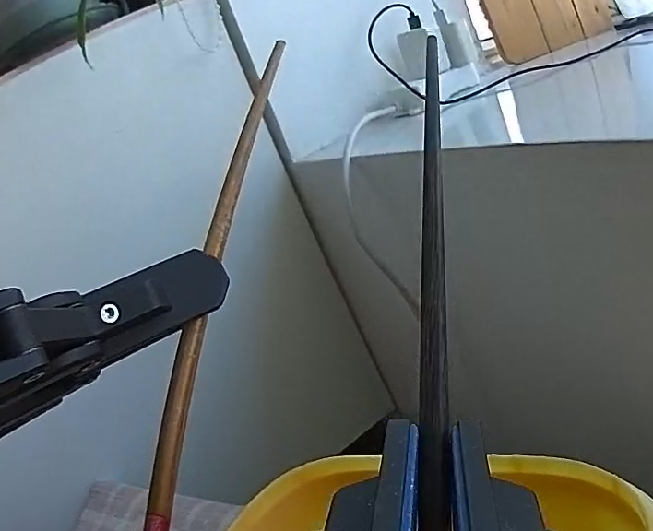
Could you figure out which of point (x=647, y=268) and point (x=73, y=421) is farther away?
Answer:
point (x=73, y=421)
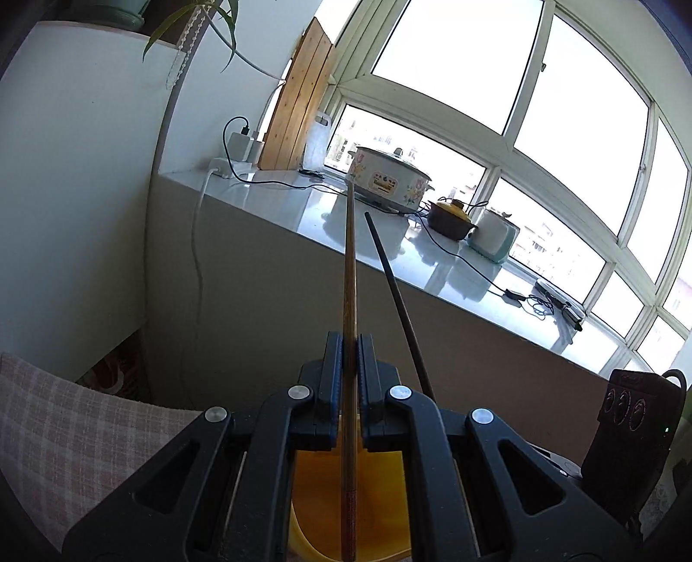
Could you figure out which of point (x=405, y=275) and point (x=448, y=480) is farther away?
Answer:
point (x=405, y=275)
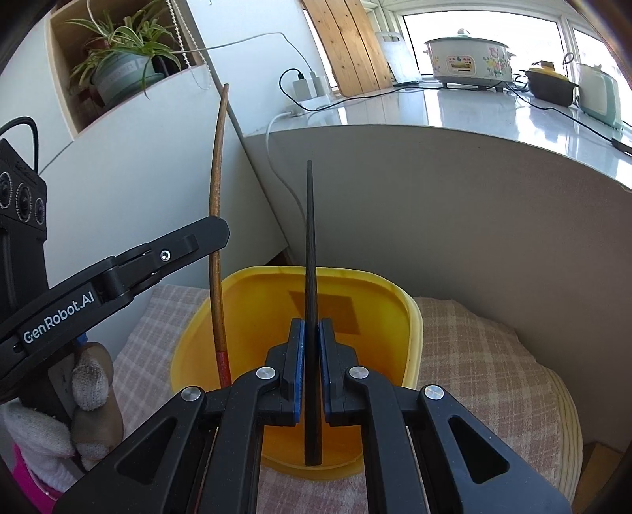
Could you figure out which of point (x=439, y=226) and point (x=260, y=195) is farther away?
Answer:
point (x=260, y=195)
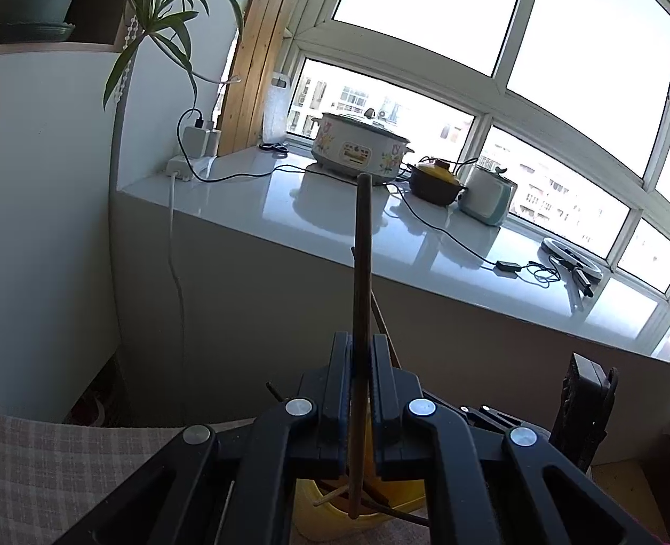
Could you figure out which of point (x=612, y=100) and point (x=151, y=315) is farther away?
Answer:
point (x=612, y=100)
